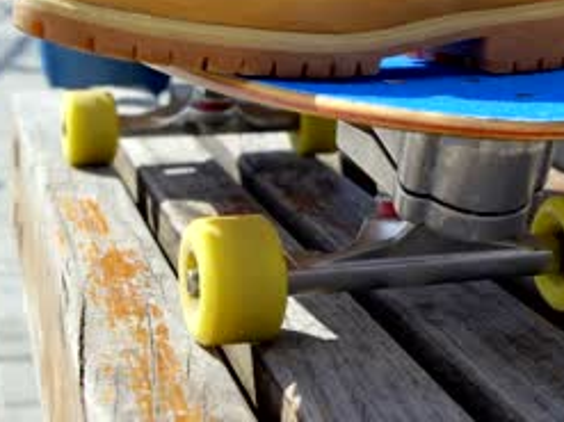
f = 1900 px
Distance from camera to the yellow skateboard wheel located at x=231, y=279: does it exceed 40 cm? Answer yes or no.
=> Yes
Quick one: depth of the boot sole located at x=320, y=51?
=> Approximately 92.8 cm
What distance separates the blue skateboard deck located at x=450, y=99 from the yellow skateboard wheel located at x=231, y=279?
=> Approximately 14.0 cm
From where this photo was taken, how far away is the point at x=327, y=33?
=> Approximately 93.6 cm
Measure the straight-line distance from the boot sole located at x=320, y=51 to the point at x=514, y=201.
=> Approximately 13.4 cm
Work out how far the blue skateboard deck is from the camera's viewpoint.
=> Approximately 89.5 cm
